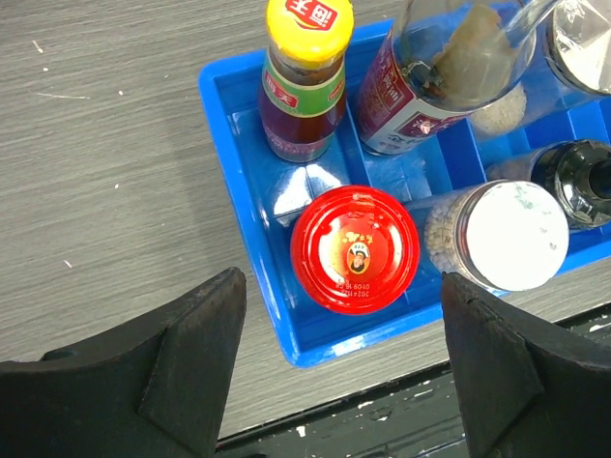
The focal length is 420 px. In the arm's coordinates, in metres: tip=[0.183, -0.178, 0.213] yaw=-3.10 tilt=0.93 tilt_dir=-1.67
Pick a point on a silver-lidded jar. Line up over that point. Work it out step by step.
Silver-lidded jar: at (605, 33)
Spot straight below the gripper: (321, 270)
Offset right in the image ≈ 0.143 m
Offset up in the image ≈ 0.122 m
Image right, in the arm's axes = (cos(yaw), sin(yaw)) = (cos(-3.10), sin(-3.10)) = (-0.999, -0.042)
Image up, in the arm's axes = (-sin(yaw), cos(yaw)) = (0.042, -0.999)
Move = offset right × image right + offset up × image up = 0.143 × (-0.999, -0.042) + 0.122 × (0.042, -0.999) = (-0.138, -0.128) m
Target = tip + move = (0.183, -0.178) + (-0.138, -0.128) = (0.045, -0.306) m
Distance to move = √((-0.138)² + (-0.128)²) = 0.188 m
Lined up already (within 0.02 m)? 0.188 ≥ 0.02, so no
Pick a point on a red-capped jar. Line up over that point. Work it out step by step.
Red-capped jar: at (354, 247)
Spot straight below the gripper: (321, 270)
Offset right in the image ≈ 0.016 m
Offset up in the image ≈ 0.011 m
Image right, in the arm's axes = (cos(yaw), sin(yaw)) = (cos(-3.10), sin(-3.10)) = (-0.999, -0.042)
Image up, in the arm's axes = (-sin(yaw), cos(yaw)) = (0.042, -0.999)
Move = offset right × image right + offset up × image up = 0.016 × (-0.999, -0.042) + 0.011 × (0.042, -0.999) = (-0.016, -0.012) m
Target = tip + move = (0.183, -0.178) + (-0.016, -0.012) = (0.167, -0.190) m
Distance to move = √((-0.016)² + (-0.012)²) = 0.02000 m
Lined up already (within 0.02 m)? 0.02000 ≥ 0.02, so no
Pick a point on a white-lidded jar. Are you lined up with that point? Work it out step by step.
White-lidded jar: at (505, 236)
Spot straight below the gripper: (321, 270)
Offset right in the image ≈ 0.090 m
Offset up in the image ≈ 0.017 m
Image right, in the arm's axes = (cos(yaw), sin(yaw)) = (cos(-3.10), sin(-3.10)) = (-0.999, -0.042)
Image up, in the arm's axes = (-sin(yaw), cos(yaw)) = (0.042, -0.999)
Move = offset right × image right + offset up × image up = 0.090 × (-0.999, -0.042) + 0.017 × (0.042, -0.999) = (-0.089, -0.021) m
Target = tip + move = (0.183, -0.178) + (-0.089, -0.021) = (0.094, -0.199) m
Distance to move = √((-0.089)² + (-0.021)²) = 0.091 m
Lined up (within 0.02 m)? 0.091 ≥ 0.02, so no
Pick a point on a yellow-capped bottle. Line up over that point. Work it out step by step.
Yellow-capped bottle: at (306, 76)
Spot straight below the gripper: (321, 270)
Offset right in the image ≈ -0.011 m
Offset up in the image ≈ 0.084 m
Image right, in the arm's axes = (cos(yaw), sin(yaw)) = (cos(-3.10), sin(-3.10)) = (-0.999, -0.042)
Image up, in the arm's axes = (-sin(yaw), cos(yaw)) = (0.042, -0.999)
Move = offset right × image right + offset up × image up = -0.011 × (-0.999, -0.042) + 0.084 × (0.042, -0.999) = (0.015, -0.083) m
Target = tip + move = (0.183, -0.178) + (0.015, -0.083) = (0.198, -0.261) m
Distance to move = √(0.015² + (-0.083)²) = 0.084 m
Lined up already (within 0.02 m)? 0.084 ≥ 0.02, so no
